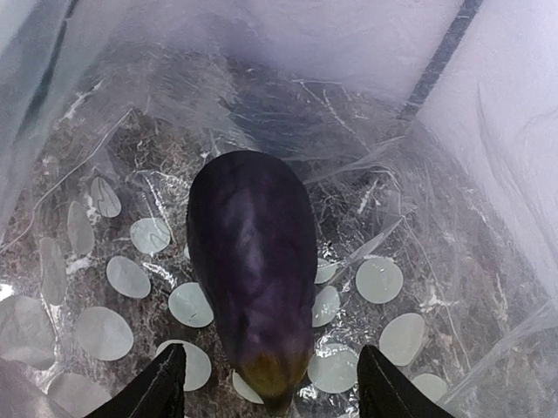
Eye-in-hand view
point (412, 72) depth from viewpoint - 643 millimetres
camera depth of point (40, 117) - 224 millimetres
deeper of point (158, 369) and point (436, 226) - point (436, 226)
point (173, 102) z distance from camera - 315 millimetres
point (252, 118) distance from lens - 344 millimetres
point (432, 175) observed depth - 433 millimetres
